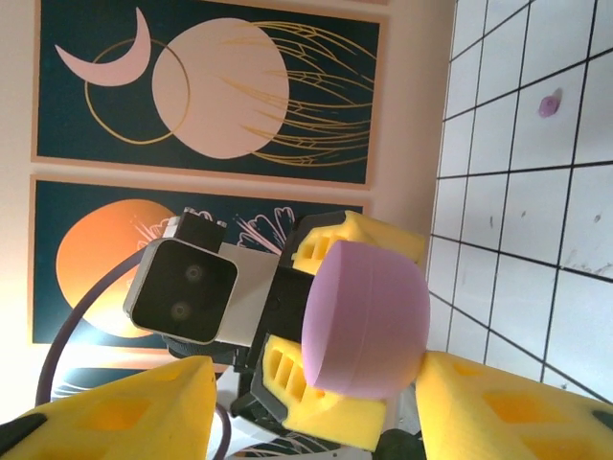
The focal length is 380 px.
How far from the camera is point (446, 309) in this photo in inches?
23.67

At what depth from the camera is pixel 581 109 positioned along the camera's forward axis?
360 mm

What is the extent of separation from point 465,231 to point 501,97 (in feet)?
0.62

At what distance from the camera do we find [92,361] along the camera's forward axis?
2.362 feet

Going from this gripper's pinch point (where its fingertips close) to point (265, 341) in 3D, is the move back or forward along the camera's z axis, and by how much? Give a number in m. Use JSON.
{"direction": "forward", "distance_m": 0.078}

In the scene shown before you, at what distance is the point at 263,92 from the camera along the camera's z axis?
2.335 ft

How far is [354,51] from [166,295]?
2.244 feet

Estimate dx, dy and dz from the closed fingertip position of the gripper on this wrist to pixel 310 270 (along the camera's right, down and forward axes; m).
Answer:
(0.000, -0.019, 0.066)

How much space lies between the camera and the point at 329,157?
2.402 ft

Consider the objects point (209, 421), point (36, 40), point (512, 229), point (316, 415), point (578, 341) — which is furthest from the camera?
point (36, 40)

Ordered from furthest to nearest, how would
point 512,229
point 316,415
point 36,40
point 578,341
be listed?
point 36,40
point 512,229
point 578,341
point 316,415

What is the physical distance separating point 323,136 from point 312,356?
67.0 centimetres

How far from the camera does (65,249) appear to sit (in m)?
0.70

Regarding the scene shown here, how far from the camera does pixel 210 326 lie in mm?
179

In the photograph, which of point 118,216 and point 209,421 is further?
point 118,216

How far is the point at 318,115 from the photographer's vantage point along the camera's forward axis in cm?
72.4

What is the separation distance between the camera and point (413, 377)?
0.285ft

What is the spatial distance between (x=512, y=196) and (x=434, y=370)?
0.44 m

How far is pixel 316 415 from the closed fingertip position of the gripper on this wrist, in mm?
35

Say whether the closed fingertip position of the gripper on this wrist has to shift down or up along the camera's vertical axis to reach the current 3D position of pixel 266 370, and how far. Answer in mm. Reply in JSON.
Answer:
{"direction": "down", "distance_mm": 22}

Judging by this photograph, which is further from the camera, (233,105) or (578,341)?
(233,105)

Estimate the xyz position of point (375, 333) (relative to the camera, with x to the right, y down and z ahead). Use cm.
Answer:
(1.5, 2.2, 8.3)

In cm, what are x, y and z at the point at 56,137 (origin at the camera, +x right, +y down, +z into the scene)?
(-45.1, -17.4, 67.6)

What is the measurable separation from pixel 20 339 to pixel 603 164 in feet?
3.02

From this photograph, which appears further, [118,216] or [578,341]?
[118,216]

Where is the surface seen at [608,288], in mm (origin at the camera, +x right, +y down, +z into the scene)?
(257, 47, 319)

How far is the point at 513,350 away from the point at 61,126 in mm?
793
